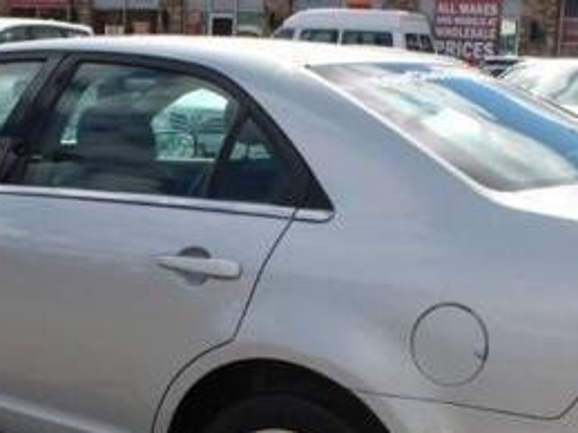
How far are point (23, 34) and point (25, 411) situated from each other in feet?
44.2

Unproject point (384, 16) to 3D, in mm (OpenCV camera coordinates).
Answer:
(1817, -3788, 23421)

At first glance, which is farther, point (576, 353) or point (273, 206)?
point (273, 206)

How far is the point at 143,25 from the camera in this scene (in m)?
41.4

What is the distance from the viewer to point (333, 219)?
303 cm

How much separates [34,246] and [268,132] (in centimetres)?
81

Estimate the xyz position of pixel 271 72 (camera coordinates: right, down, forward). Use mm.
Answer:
(-50, -395, 3375)

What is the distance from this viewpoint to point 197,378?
124 inches

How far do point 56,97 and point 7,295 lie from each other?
65 cm

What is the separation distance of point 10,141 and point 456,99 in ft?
4.56

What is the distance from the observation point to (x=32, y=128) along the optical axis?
12.5 feet

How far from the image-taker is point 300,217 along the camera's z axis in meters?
3.08

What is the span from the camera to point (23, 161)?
3.77m

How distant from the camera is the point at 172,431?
329 cm

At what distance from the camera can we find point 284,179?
317cm

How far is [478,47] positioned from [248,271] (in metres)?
32.4

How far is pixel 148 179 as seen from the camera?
3.47m

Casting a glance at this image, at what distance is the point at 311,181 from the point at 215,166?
344 millimetres

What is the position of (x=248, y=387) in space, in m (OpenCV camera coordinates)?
(-0.10, 0.44, 3.15)

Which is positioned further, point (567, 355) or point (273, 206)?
point (273, 206)
